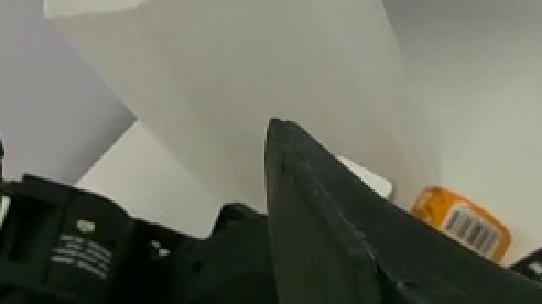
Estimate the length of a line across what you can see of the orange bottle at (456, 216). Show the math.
Actual span ≈ 6.3 cm
Edge pixels: (418, 195), (508, 246)
Span in the image = √((508 - 418)² + (246 - 195)²) = 103 px
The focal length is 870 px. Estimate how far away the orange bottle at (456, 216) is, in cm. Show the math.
Depth = focal length × actual span / span in the image = 870 × 6.3 / 103 = 53.2 cm
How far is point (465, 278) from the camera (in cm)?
8.2
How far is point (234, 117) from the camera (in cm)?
55.6
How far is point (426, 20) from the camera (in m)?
0.85
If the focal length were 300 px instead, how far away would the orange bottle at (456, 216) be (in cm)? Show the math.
Depth = focal length × actual span / span in the image = 300 × 6.3 / 103 = 18.3 cm
